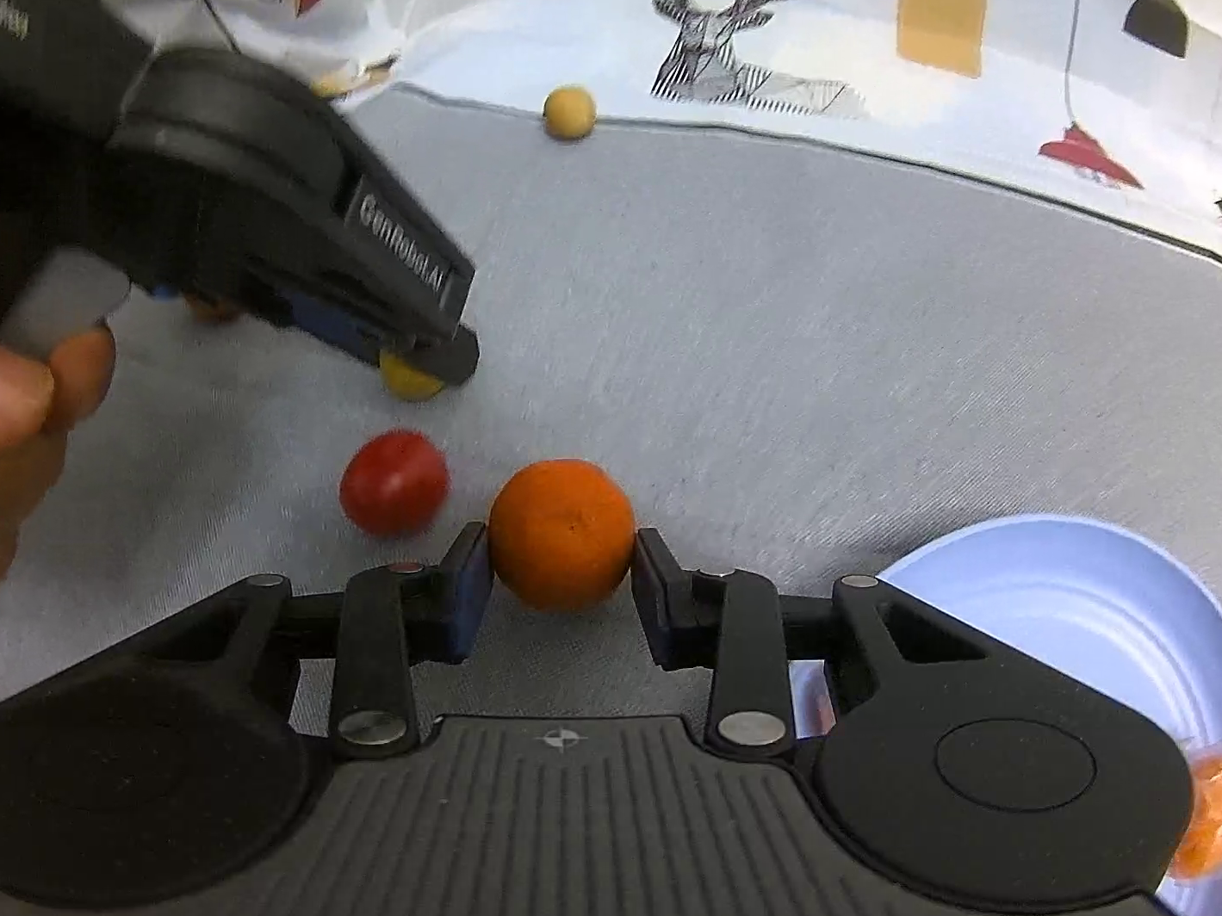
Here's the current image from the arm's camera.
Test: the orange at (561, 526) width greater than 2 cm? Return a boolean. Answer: true
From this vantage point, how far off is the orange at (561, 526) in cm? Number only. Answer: 13.1
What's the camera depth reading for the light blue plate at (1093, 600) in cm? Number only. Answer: 13.9
